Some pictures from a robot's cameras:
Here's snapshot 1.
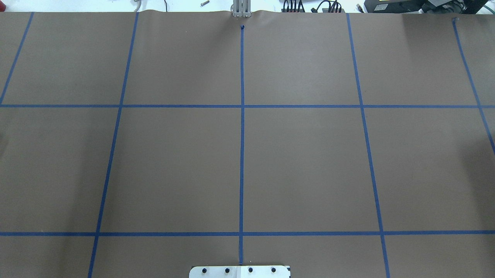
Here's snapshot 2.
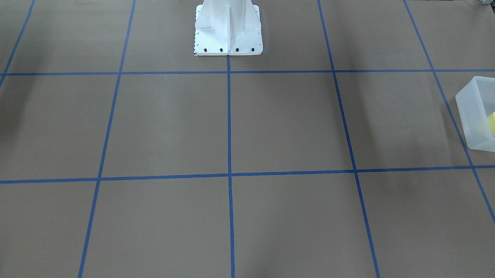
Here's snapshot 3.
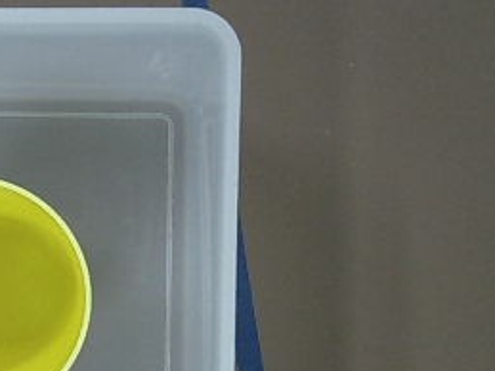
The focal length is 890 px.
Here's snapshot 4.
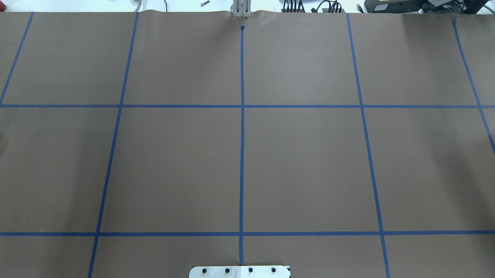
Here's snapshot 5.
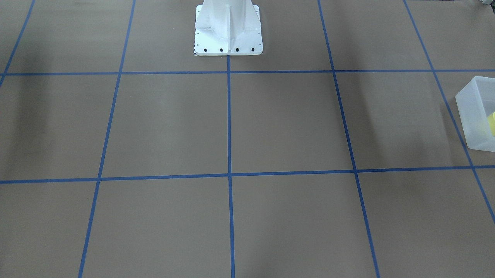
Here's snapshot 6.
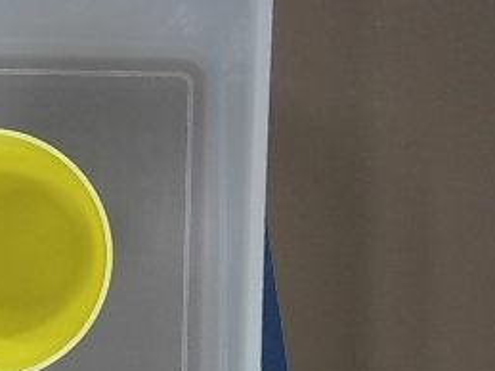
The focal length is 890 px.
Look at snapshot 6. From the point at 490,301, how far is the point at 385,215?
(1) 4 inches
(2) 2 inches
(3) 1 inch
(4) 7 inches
(2) 2 inches
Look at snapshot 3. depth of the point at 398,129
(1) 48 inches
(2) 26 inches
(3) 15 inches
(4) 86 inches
(3) 15 inches
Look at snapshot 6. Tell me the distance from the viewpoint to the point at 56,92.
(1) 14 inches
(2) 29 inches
(1) 14 inches
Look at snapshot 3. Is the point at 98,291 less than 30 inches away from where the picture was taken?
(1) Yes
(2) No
(1) Yes
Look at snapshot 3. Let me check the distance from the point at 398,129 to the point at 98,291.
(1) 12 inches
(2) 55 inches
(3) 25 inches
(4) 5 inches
(4) 5 inches
